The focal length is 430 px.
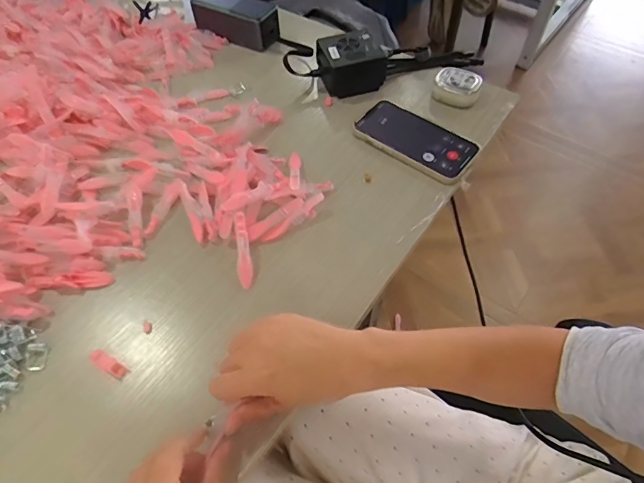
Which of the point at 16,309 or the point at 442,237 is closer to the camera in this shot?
the point at 16,309

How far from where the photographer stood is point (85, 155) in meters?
0.514

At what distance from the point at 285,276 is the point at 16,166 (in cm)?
34.4

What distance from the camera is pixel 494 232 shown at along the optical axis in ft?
4.509

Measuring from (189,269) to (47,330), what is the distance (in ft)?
0.451

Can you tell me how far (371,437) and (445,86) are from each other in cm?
42.4

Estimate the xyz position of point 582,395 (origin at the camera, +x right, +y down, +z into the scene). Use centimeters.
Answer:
(19.4, 11.5, 32.2)

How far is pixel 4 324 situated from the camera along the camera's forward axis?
389 mm

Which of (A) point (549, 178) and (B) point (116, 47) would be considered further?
(A) point (549, 178)

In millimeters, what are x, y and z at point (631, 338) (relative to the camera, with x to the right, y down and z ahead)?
(224, 70, 314)

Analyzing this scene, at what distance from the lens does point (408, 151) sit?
50.8 centimetres

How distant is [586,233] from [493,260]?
1.068ft

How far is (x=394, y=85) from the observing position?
597mm

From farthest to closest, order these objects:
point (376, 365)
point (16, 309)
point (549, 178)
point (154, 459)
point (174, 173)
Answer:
point (549, 178)
point (174, 173)
point (16, 309)
point (376, 365)
point (154, 459)

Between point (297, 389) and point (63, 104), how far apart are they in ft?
1.534

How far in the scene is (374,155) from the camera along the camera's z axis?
516 millimetres

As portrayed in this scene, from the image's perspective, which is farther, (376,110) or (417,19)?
(417,19)

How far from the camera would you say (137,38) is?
25.36 inches

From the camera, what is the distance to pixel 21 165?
19.48 inches

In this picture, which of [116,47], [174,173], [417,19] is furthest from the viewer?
[417,19]

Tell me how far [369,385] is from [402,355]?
1.37 inches

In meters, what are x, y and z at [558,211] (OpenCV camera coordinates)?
(0.786, -0.098, 1.441)

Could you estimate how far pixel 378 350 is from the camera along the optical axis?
1.103 feet
